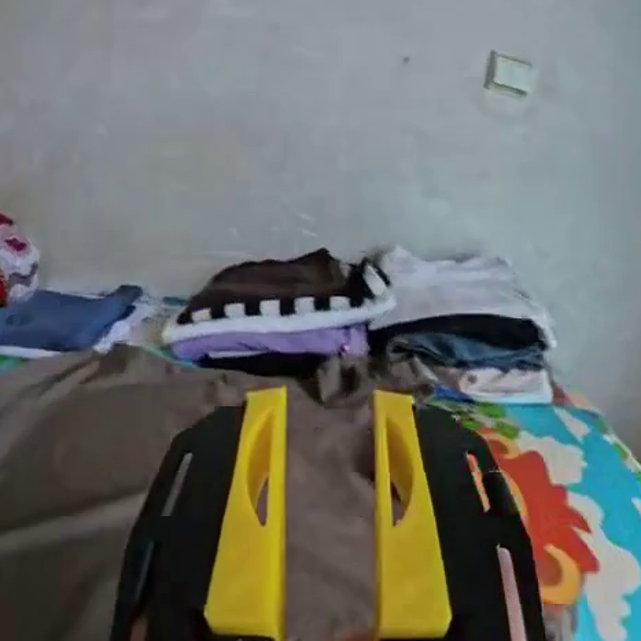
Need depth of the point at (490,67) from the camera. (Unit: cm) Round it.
77 centimeters
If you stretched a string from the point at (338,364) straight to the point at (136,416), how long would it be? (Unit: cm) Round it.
34 centimeters
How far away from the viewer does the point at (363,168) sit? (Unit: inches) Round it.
34 inches
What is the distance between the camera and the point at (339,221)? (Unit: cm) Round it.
92 centimeters
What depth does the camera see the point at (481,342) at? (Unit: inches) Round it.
25 inches
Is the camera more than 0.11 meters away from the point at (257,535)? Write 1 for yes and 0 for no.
0
